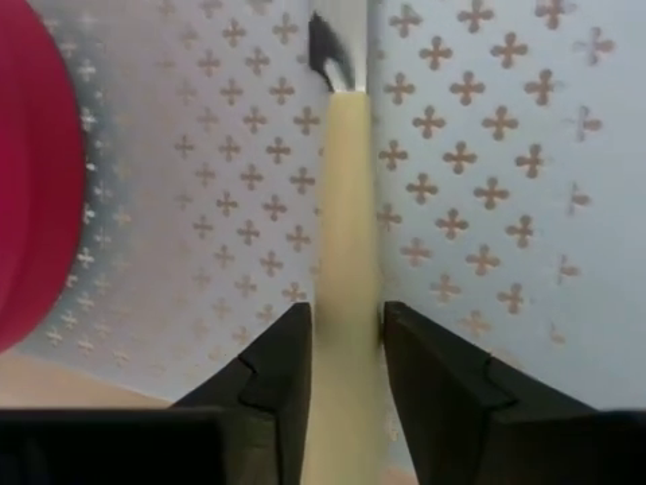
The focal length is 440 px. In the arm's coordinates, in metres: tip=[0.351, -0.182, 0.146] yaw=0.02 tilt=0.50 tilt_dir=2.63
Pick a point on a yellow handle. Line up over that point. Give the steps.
Yellow handle: pixel (345, 450)
Where the gripper would land: (346, 319)
Offset right in the picture ~ 0.002 m
Offset up in the picture ~ -0.032 m
Picture right, in the arm's axes = (cos(yaw), sin(yaw)) = (cos(0.02), sin(0.02)) = (1.000, 0.020)
Picture up, in the arm's axes = (-sin(yaw), cos(yaw)) = (-0.020, 1.000)
Move = offset right * picture right + offset up * picture up = 0.002 * (1.000, 0.020) + (-0.032) * (-0.020, 1.000) = (0.003, -0.032) m
Target = tip + move = (0.351, -0.182) + (0.003, -0.032) = (0.354, -0.214) m
Length of the move = sqrt(0.003**2 + (-0.032)**2) = 0.032 m
Lined up before the move (within 0.02 m)? 0.032 >= 0.02, so no
